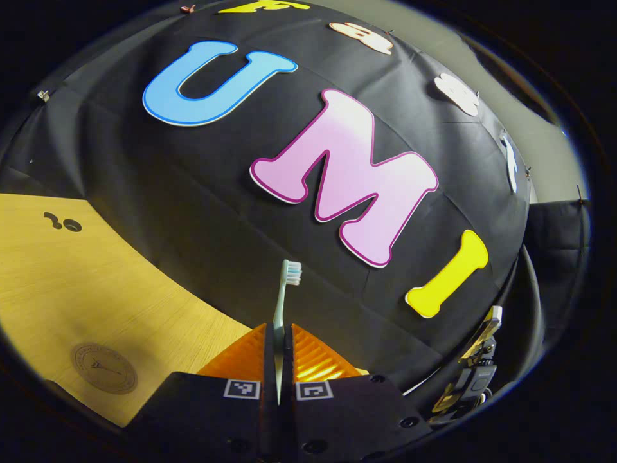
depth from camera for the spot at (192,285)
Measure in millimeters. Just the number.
431

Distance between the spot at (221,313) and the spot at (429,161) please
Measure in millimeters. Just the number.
680

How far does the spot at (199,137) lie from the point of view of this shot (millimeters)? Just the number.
328

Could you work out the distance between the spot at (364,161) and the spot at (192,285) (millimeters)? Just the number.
508

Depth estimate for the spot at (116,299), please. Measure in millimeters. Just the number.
226

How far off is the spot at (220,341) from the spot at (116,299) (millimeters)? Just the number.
240

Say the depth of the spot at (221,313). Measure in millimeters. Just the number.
452

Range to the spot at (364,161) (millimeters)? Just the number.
388

